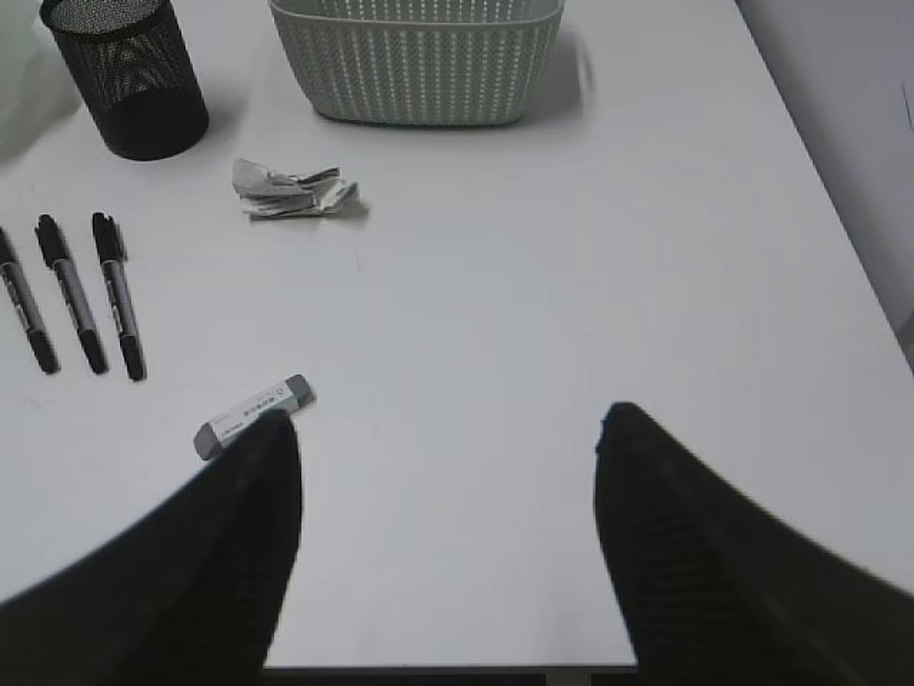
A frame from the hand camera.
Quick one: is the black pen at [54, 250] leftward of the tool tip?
Yes.
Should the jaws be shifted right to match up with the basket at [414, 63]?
No.
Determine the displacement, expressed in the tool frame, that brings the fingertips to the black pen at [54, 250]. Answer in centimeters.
Left by 24.0 cm; down by 7.0 cm; forward by 32.2 cm.
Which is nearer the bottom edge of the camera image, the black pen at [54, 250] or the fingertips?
The fingertips.
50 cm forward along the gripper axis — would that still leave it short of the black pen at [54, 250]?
No.
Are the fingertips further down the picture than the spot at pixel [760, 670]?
No.
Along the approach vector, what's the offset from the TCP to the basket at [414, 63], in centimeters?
About 39.9 cm.
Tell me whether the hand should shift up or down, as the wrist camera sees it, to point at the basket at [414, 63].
Up.
